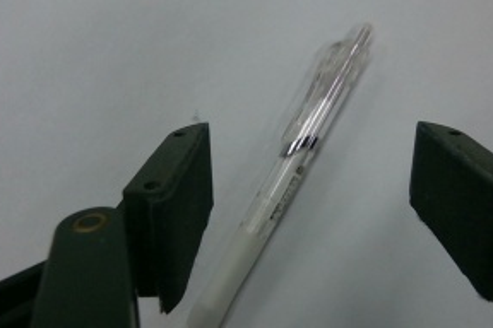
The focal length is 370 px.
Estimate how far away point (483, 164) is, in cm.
7.6
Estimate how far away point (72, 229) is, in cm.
6.3
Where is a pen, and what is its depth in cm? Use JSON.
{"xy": [344, 60], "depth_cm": 15.9}
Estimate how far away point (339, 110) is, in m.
0.154
